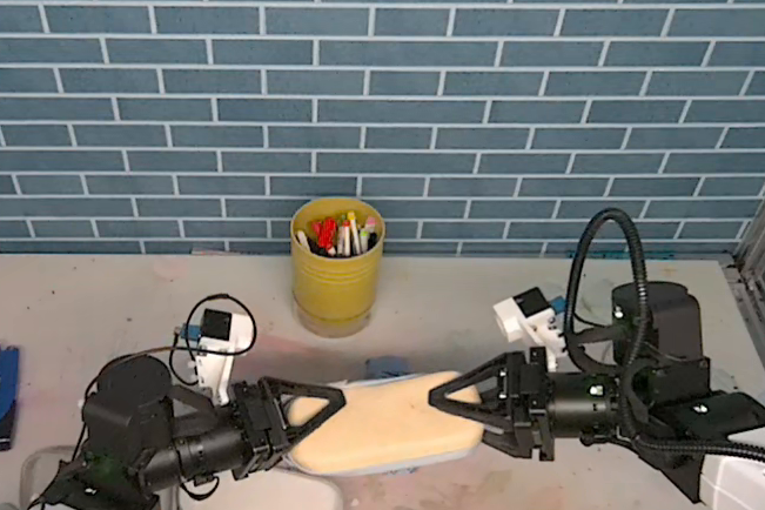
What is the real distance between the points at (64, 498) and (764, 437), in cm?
50.9
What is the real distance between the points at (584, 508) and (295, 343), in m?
0.42
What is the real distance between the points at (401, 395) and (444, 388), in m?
0.04
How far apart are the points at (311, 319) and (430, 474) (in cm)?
26.2
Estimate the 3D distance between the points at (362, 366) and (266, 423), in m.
0.39
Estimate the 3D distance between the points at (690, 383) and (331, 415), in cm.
29.2
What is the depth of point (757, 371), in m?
1.12
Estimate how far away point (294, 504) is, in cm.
95.3
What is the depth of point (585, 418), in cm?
71.1
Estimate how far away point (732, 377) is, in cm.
111.8
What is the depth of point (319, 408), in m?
0.76
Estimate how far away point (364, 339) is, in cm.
115.6
